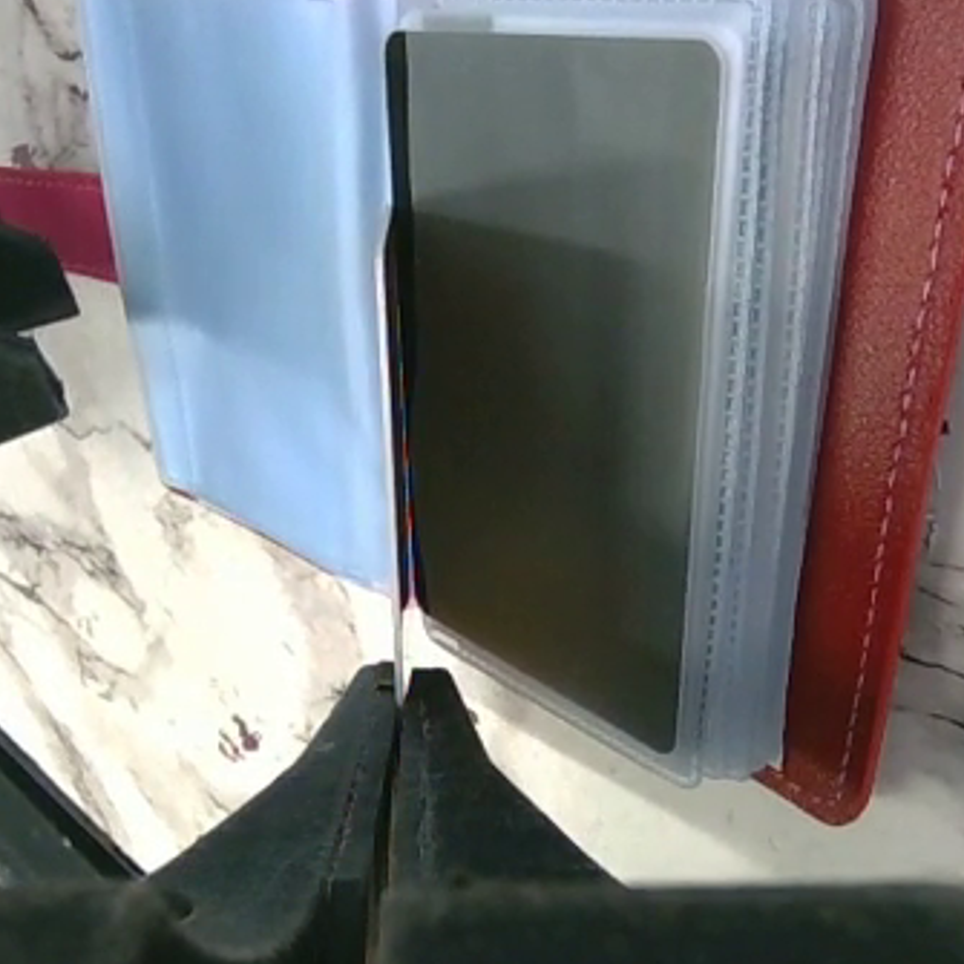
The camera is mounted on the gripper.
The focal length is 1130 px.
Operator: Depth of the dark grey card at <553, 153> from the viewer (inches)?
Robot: 5.0 in
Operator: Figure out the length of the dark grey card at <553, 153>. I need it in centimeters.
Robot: 8.3 cm
